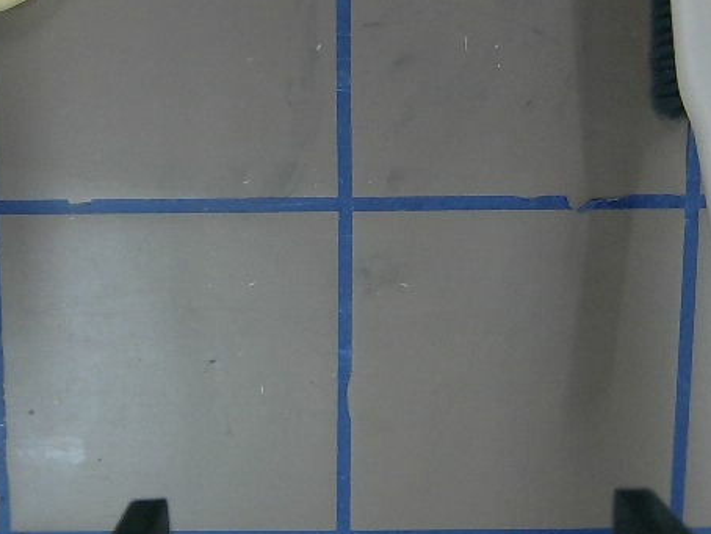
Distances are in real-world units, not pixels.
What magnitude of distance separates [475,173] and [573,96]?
0.273ft

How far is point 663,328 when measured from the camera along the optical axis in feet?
1.690

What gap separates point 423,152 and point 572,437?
22.7 cm

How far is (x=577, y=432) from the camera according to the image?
1.717 feet

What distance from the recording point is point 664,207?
19.84 inches

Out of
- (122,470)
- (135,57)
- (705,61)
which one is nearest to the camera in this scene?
(705,61)

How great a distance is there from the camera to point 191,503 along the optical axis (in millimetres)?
521

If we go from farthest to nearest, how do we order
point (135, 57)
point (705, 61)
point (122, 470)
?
point (122, 470) → point (135, 57) → point (705, 61)

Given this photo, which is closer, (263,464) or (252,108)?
(252,108)

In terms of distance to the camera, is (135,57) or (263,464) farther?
(263,464)

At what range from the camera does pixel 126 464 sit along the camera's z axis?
51.6 cm

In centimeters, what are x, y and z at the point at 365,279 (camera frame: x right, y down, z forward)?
(0.7, 0.9, 50.4)

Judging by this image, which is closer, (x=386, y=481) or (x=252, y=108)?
(x=252, y=108)

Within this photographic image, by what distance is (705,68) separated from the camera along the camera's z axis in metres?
0.439

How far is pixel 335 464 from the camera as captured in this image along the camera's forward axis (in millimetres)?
520

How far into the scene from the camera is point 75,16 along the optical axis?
1.562 feet

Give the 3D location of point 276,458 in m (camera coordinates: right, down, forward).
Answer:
(-0.056, 0.136, 0.519)

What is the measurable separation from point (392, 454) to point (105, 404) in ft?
0.675

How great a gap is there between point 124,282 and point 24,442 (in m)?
0.137

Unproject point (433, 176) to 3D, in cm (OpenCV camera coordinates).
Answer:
(5.3, -6.2, 49.6)

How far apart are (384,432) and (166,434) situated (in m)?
0.154

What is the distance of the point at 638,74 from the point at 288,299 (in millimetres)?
281

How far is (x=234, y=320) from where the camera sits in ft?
1.656
